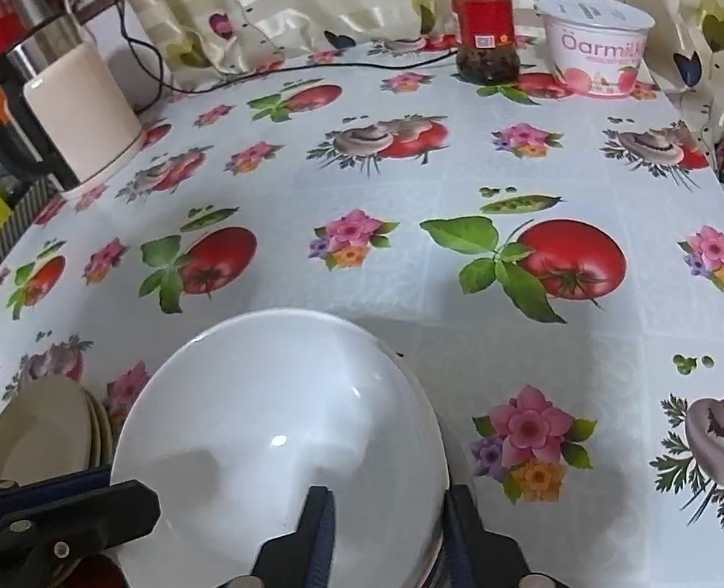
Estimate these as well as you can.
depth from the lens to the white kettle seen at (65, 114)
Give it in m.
0.437 meters or so.
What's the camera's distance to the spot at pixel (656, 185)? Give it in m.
I'd estimate 0.279 meters.
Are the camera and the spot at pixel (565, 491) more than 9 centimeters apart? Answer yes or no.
Yes
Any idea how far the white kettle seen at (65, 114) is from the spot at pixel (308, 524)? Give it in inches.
Around 22.1 inches.
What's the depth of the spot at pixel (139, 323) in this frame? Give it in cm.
I'd say 31.0 centimeters.
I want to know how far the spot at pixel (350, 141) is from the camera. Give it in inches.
It's 15.4 inches away.
